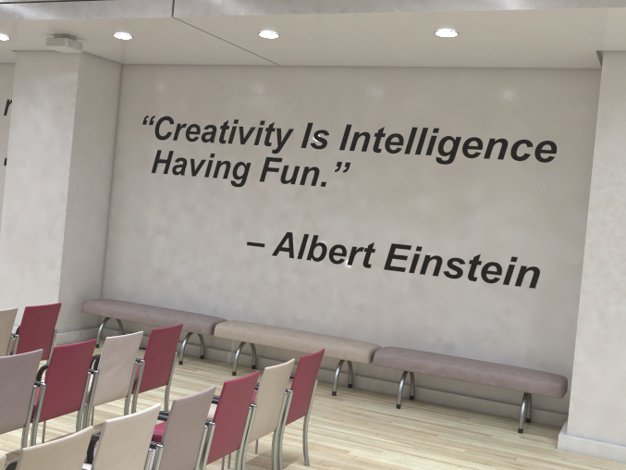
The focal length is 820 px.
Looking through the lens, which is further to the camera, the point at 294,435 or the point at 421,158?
the point at 421,158

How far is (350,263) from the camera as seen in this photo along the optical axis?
911 cm

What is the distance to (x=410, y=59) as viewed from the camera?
8404 millimetres

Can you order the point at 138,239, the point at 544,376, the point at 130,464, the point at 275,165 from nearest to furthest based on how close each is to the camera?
the point at 130,464 < the point at 544,376 < the point at 275,165 < the point at 138,239

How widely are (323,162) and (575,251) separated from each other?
111 inches

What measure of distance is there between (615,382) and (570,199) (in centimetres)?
187

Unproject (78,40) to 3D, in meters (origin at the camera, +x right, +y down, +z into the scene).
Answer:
(-2.57, -2.13, 8.76)

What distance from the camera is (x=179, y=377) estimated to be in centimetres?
863

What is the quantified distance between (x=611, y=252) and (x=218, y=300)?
4.47m

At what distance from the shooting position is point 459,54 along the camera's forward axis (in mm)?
7921

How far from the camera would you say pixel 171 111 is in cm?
999

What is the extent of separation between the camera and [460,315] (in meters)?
8.66

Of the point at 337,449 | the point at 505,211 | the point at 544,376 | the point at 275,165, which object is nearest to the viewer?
the point at 337,449

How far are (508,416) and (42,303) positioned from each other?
17.8 ft

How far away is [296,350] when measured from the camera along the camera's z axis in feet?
28.6

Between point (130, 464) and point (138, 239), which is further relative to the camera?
point (138, 239)

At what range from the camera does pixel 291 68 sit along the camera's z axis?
9381mm

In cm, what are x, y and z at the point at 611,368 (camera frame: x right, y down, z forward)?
(256, 115, 732)

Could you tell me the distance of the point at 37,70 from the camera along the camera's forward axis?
9.73m

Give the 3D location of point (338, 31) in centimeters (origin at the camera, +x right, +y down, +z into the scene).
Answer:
(23, -182, 732)

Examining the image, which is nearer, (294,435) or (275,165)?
(294,435)

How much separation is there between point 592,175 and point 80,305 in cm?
609

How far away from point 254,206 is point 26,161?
289 cm
